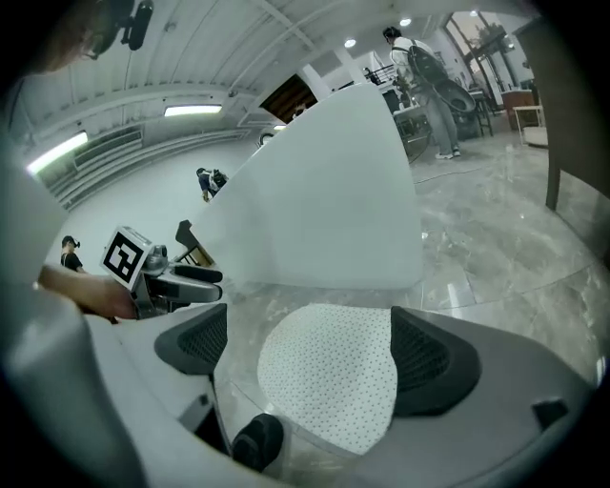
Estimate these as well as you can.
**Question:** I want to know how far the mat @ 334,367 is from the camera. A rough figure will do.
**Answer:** ~32 centimeters

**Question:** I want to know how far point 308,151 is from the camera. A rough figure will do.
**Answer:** ~30 centimeters

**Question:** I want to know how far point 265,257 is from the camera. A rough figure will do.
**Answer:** ~66 centimeters

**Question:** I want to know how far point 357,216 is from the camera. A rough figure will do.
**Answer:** ~36 centimeters

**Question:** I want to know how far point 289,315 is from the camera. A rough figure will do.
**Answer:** ~56 centimeters

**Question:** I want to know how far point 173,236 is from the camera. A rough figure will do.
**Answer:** ~229 centimeters

